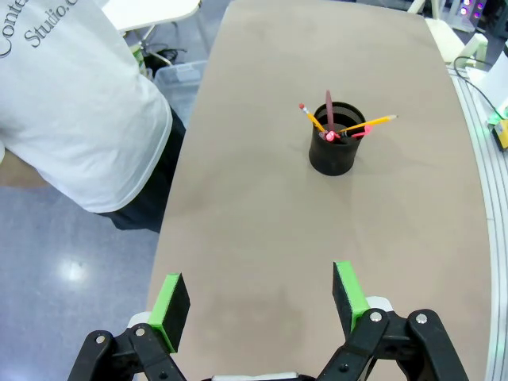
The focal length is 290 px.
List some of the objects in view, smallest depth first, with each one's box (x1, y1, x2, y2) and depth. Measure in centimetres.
- black mesh pen holder: [309, 102, 366, 176]; 43.6 cm
- white table: [148, 0, 491, 381]; 46.5 cm
- clear plastic bin: [154, 60, 207, 128]; 184.2 cm

